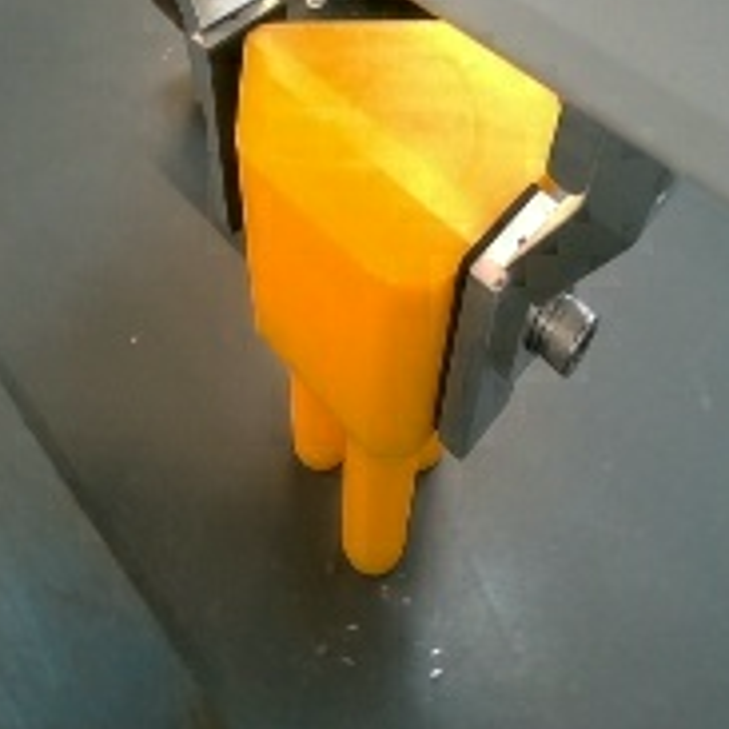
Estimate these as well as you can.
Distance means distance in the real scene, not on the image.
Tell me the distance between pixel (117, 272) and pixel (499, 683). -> 17.4 cm
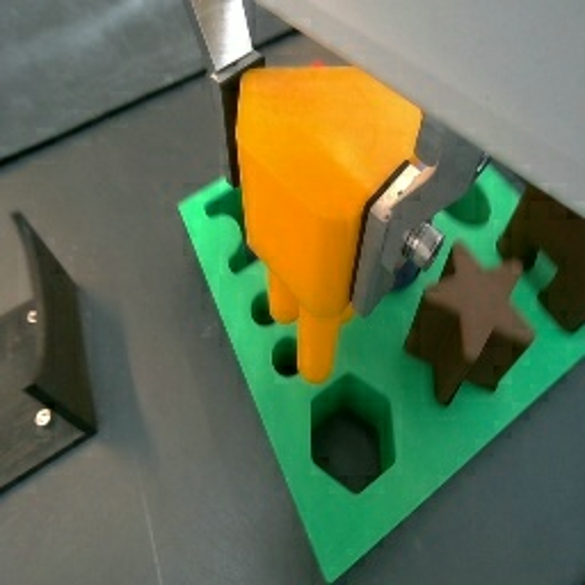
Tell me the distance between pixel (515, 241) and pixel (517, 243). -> 0.2 cm
